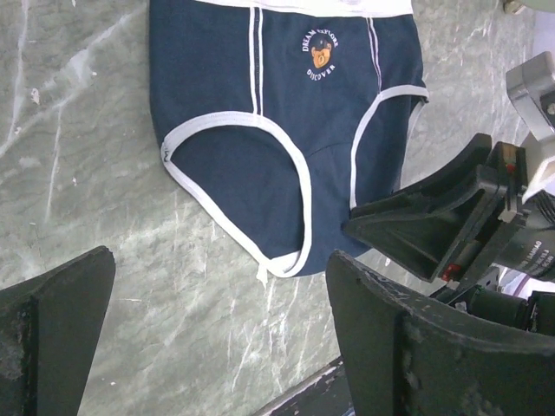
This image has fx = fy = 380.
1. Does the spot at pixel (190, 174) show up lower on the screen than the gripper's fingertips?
no
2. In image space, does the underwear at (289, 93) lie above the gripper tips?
yes
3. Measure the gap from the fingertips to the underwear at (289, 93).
174 mm
